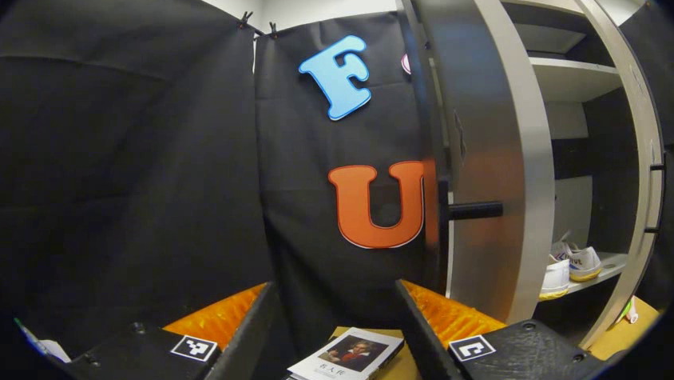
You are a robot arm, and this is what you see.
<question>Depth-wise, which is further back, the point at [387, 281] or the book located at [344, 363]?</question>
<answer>The point at [387, 281]</answer>
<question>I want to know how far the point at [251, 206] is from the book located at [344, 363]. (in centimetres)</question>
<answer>68.3 cm</answer>
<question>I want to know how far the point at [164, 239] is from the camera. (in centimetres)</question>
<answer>62.1 cm</answer>
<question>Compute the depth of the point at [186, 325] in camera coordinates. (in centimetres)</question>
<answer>8.6 cm</answer>
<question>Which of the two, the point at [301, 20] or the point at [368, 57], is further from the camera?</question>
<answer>The point at [301, 20]</answer>
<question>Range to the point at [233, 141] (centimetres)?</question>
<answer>86.6 cm</answer>
